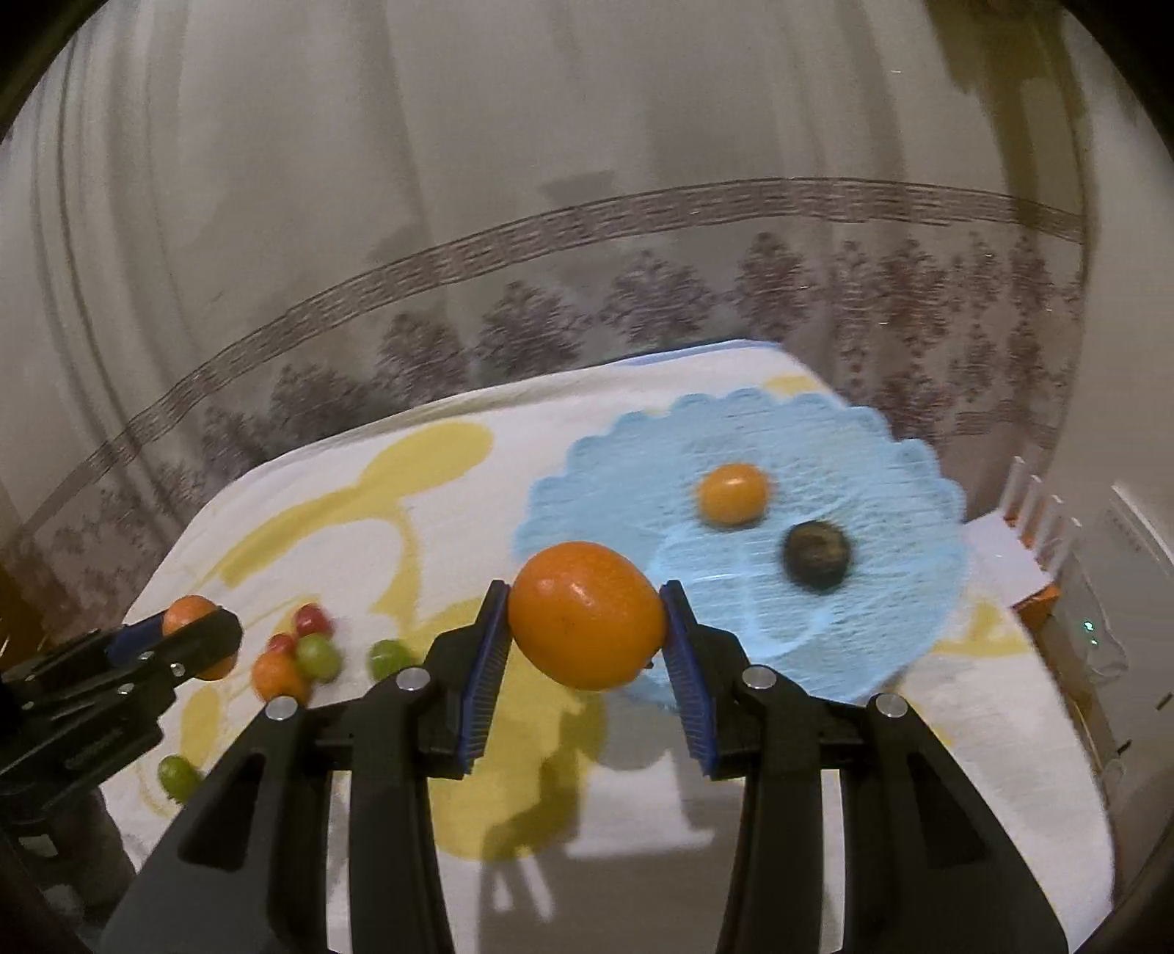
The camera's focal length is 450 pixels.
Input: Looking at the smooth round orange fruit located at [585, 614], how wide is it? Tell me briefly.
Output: Maybe 39mm.
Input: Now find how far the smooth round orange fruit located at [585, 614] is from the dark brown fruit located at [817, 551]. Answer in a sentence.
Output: I get 151mm.
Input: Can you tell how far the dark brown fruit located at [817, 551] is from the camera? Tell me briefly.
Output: 199mm, roughly.
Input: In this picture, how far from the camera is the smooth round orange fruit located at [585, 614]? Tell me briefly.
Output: 102mm, roughly.
